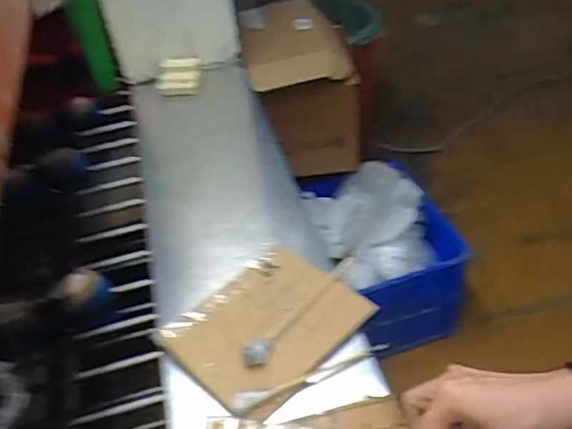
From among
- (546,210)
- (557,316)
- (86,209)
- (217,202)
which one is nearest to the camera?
(217,202)

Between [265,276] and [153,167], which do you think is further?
[153,167]

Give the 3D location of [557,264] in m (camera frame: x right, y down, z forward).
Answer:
(0.896, 0.165, 1.899)

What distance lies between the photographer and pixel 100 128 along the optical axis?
3.824 feet

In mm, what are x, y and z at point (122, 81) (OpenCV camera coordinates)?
(-356, -288, 1235)

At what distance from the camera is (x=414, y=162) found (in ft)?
7.181

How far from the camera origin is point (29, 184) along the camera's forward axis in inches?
38.53

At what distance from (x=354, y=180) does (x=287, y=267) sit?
0.882 meters

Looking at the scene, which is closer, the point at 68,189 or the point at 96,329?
the point at 96,329

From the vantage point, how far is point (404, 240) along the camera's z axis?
145.0cm

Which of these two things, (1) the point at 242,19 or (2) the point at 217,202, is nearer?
(2) the point at 217,202

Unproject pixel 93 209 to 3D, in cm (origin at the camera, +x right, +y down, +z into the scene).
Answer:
(-33.9, -0.8, 99.7)

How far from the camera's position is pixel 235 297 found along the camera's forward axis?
2.365 ft

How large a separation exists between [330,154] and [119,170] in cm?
65.4

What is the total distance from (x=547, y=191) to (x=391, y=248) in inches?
42.33

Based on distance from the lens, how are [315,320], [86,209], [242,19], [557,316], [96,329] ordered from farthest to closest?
[557,316] > [242,19] > [86,209] > [96,329] > [315,320]

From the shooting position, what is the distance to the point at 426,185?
2100mm

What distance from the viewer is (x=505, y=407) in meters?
0.383

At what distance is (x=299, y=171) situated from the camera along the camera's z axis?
1.552m

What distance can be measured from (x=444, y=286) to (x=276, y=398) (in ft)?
3.019

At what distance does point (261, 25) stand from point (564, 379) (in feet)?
4.136

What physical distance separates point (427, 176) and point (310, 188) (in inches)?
28.22

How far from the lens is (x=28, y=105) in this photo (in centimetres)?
109.0
